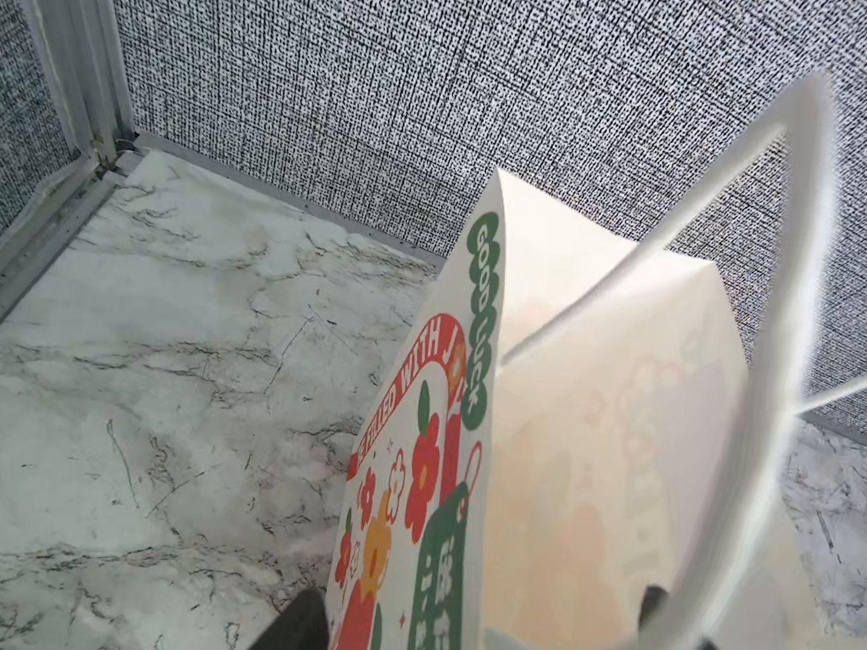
### Question for the scene: gripper goes 0.71 centimetres ahead in its facing direction — is the paper bag located at (476,516) still beyond it? (Y/N)
Y

### aligned with the paper bag located at (476,516) within 2 centimetres? (Y/N)
Y

